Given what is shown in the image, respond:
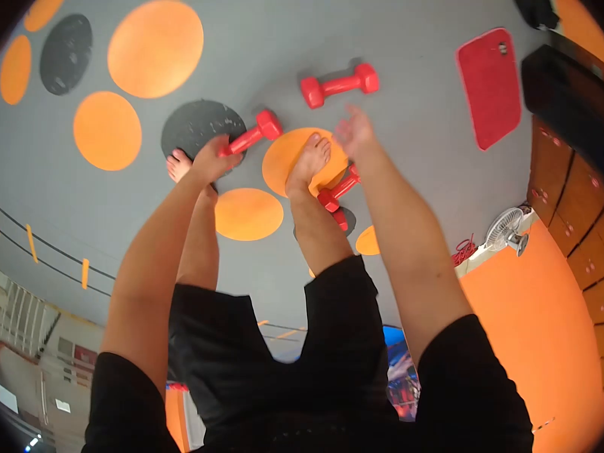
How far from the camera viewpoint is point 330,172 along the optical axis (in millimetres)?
862

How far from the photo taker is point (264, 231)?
0.97 meters

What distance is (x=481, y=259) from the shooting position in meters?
1.60

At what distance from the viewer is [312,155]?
2.355 feet

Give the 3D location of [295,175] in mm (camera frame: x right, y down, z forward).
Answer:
(-21, -165, 738)

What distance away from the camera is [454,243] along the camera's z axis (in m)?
1.40

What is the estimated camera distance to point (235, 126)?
24.65 inches

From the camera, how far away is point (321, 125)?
65.9 centimetres

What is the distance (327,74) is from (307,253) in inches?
19.70

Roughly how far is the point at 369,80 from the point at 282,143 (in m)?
0.33

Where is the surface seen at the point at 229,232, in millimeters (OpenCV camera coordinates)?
(-305, 25, 942)

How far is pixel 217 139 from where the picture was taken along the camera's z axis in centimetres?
45.0

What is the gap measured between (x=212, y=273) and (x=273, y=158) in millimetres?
408

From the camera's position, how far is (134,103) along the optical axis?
49.3 centimetres

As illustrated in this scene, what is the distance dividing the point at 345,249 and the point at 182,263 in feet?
1.28

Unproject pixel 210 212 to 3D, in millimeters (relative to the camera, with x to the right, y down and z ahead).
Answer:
(-270, -41, 646)
